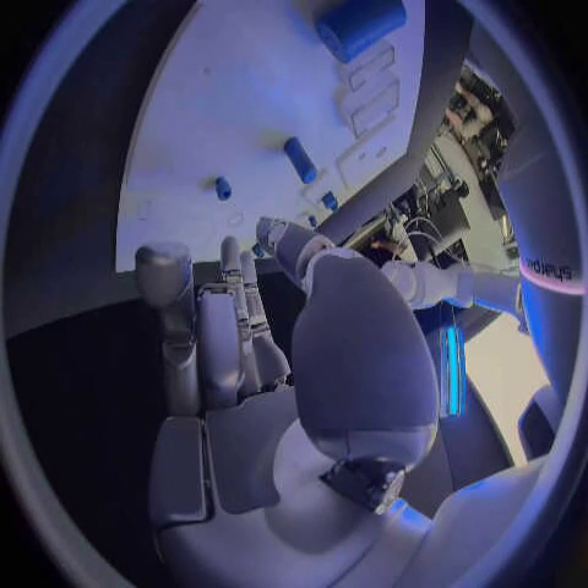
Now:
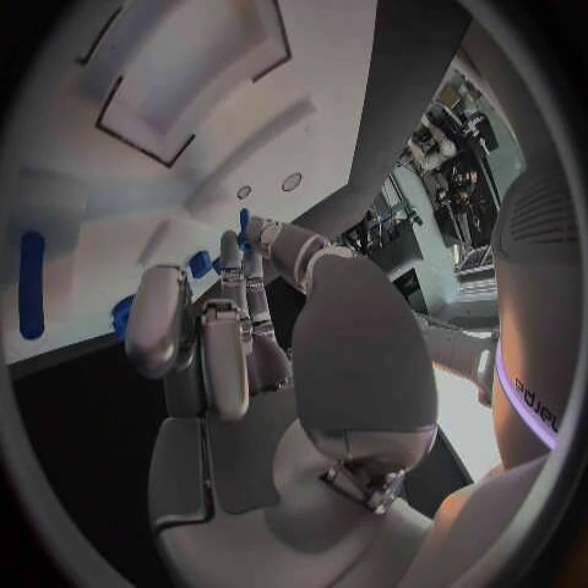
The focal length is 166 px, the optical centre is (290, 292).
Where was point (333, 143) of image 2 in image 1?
[400, 131]
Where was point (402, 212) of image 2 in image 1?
[446, 182]
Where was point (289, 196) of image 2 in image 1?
[376, 162]
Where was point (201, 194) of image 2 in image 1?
[346, 154]
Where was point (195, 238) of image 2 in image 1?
[331, 181]
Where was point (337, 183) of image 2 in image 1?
[398, 154]
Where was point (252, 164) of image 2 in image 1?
[369, 142]
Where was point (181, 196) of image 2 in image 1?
[339, 154]
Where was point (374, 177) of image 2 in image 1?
[420, 149]
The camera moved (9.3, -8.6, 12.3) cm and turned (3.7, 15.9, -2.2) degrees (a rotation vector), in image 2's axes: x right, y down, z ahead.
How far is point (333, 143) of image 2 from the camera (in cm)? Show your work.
Match in image 1: (400, 131)
Lens distortion: too large to triangulate
Estimated depth ≈ 13.2 cm
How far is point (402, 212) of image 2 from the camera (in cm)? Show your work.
Match in image 1: (446, 182)
Lens distortion: too large to triangulate
Estimated depth ≈ 116.7 cm
